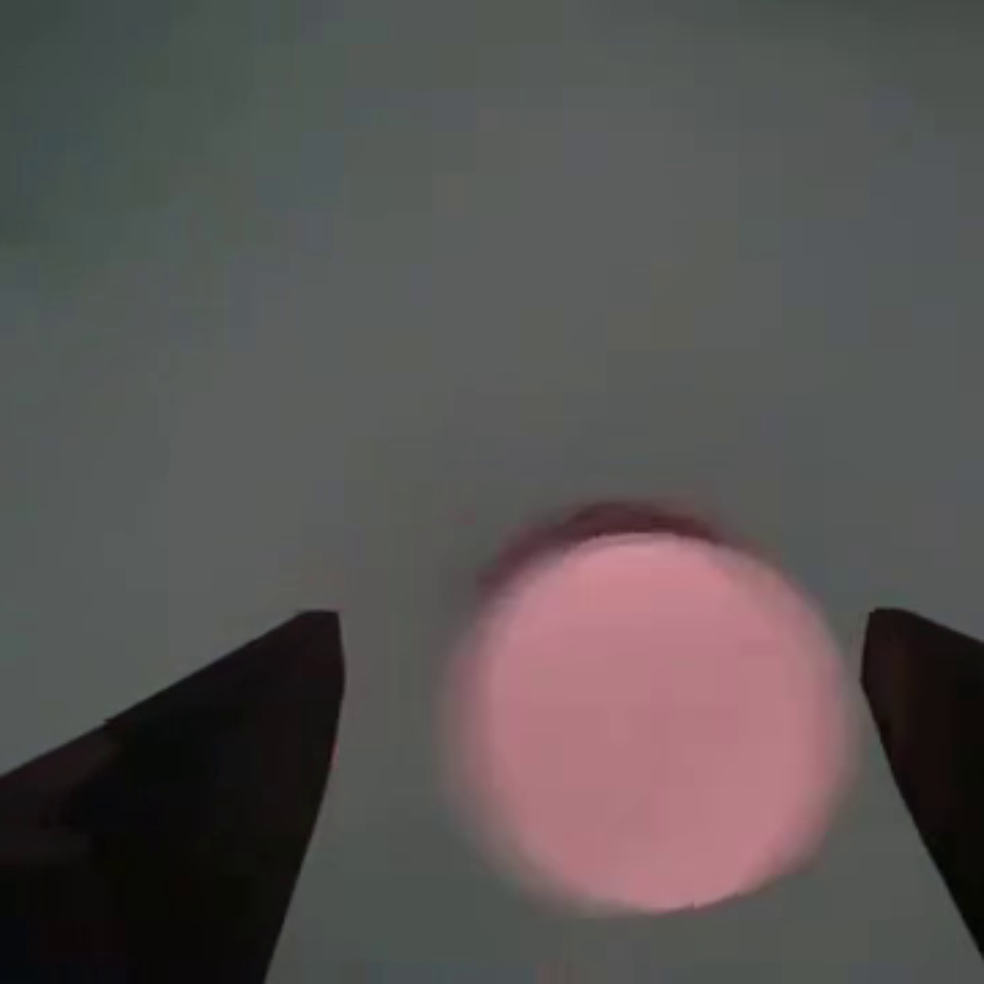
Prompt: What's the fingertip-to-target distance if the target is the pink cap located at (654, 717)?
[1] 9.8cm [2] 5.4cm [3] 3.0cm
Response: 3

